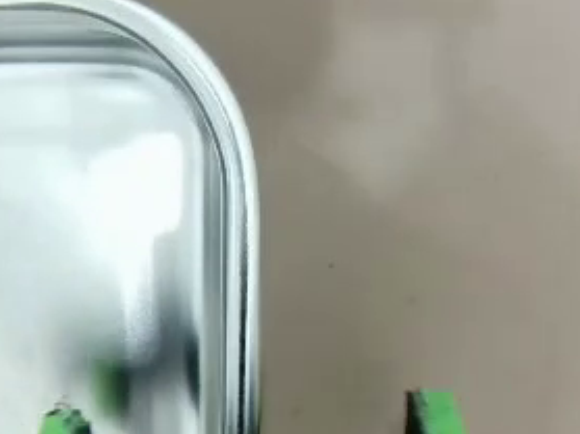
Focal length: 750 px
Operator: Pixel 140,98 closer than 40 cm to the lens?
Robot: Yep.
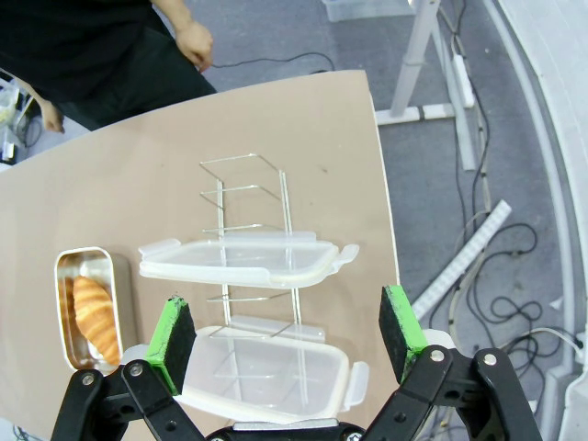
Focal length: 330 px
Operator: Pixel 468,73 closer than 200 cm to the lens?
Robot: Yep.
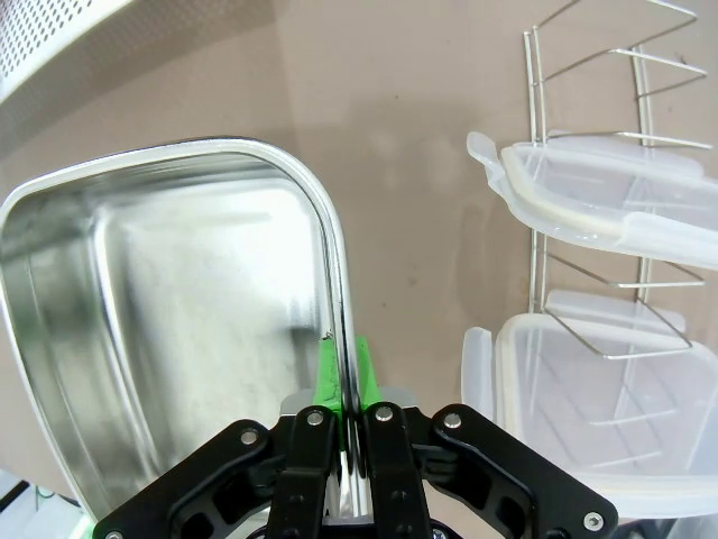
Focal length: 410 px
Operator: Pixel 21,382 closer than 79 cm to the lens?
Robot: Yep.
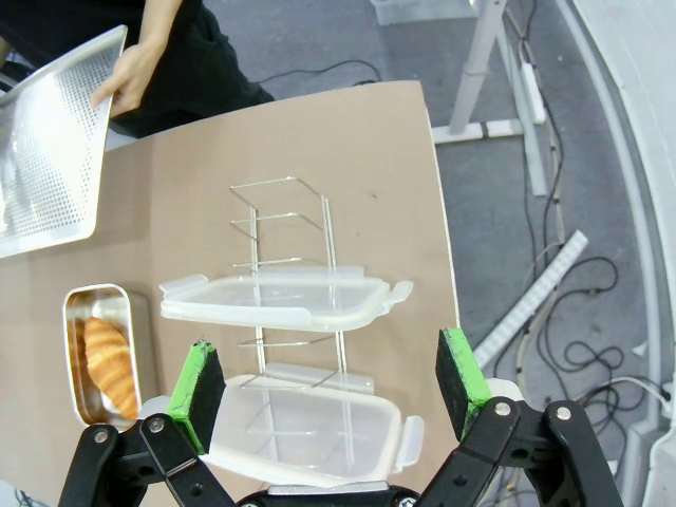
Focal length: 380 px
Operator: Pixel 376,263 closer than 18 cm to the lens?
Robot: Nope.
